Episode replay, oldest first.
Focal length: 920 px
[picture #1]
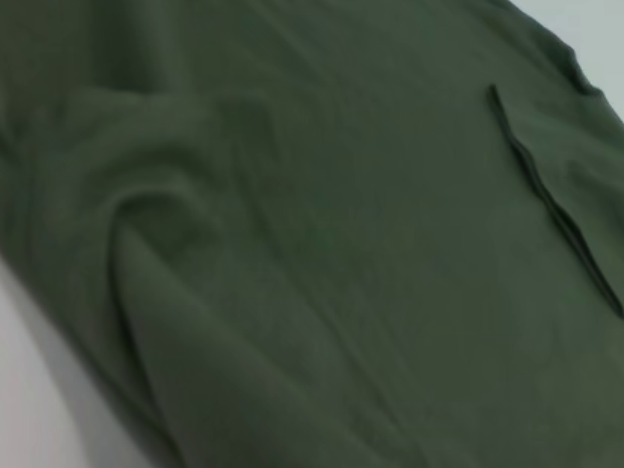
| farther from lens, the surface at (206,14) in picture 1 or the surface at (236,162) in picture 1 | The surface at (206,14) in picture 1. |
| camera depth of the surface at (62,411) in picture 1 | 10 inches. |
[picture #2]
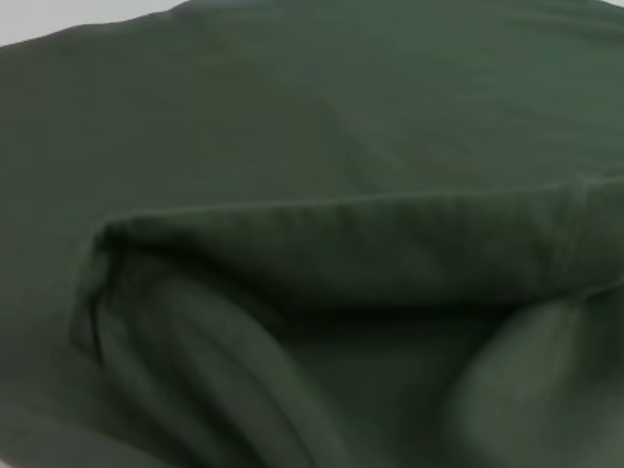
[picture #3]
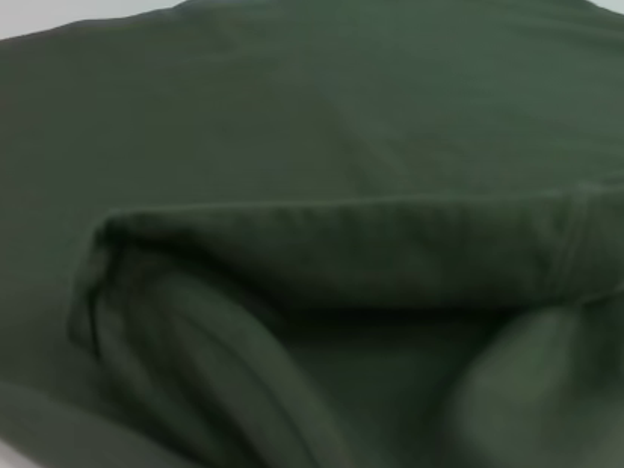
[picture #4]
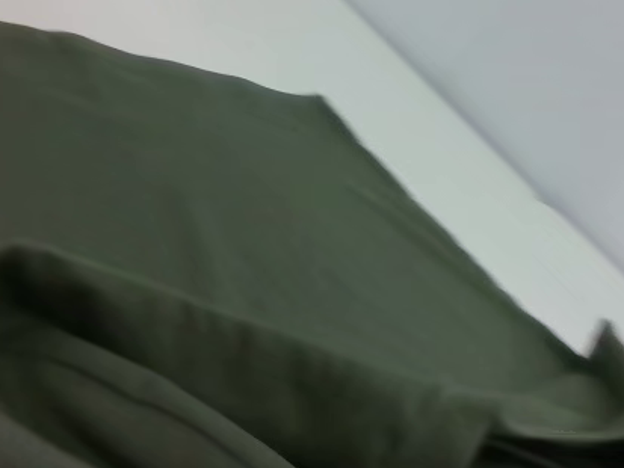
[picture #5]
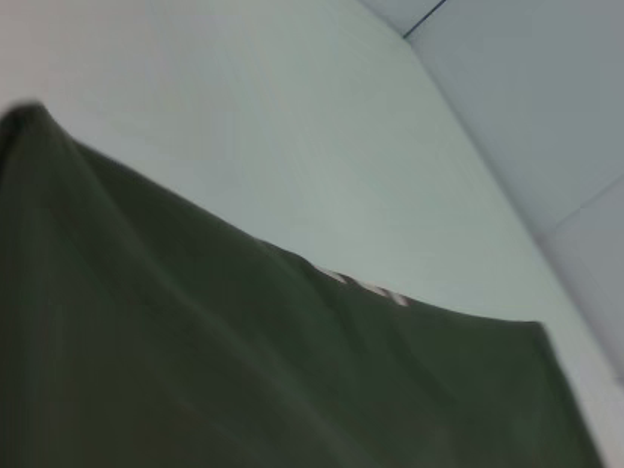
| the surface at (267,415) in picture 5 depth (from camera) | 16 inches. |
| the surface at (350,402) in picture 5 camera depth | 18 inches. |
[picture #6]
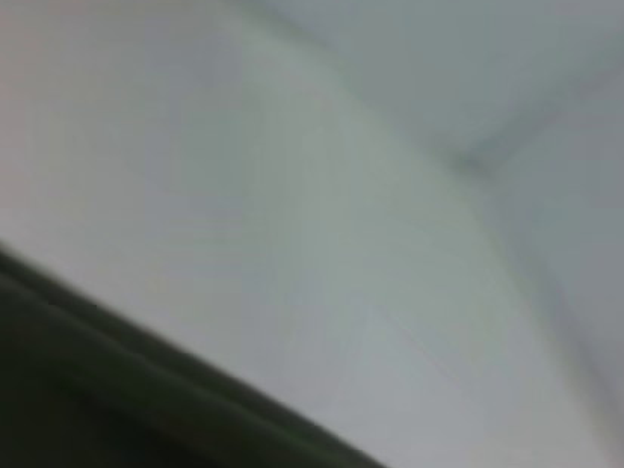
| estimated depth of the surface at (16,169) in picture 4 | 15 inches. |
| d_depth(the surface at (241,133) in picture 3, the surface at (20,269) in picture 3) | 4 inches. |
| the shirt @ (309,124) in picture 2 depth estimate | 18 inches. |
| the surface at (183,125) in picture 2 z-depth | 17 inches. |
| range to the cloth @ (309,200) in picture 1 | 14 inches. |
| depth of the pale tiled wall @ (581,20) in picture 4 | 38 inches. |
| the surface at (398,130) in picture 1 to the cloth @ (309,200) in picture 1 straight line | 4 inches. |
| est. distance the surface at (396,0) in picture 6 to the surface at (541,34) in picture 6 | 7 inches. |
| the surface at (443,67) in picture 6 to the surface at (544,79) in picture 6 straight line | 5 inches. |
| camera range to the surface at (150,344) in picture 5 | 14 inches. |
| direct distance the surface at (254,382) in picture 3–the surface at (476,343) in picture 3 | 3 inches. |
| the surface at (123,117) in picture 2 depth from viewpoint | 17 inches. |
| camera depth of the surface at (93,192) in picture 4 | 16 inches. |
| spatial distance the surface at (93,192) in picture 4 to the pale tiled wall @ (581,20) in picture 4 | 28 inches. |
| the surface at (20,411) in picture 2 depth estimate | 11 inches. |
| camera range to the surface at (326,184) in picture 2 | 16 inches. |
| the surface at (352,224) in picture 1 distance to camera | 15 inches. |
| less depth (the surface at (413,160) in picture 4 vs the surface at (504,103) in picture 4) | The surface at (413,160) in picture 4. |
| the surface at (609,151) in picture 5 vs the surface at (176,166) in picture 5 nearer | The surface at (176,166) in picture 5. |
